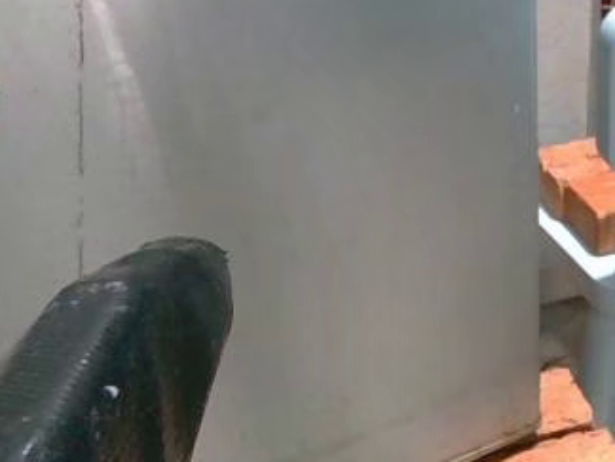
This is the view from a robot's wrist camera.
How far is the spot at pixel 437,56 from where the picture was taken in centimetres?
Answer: roughly 54.2 centimetres
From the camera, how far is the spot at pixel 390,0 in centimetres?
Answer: roughly 51.3 centimetres
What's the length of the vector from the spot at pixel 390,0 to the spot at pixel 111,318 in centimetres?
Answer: roughly 47.1 centimetres
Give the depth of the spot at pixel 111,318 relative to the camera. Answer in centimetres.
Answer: roughly 7.6 centimetres
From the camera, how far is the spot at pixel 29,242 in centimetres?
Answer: roughly 52.9 centimetres
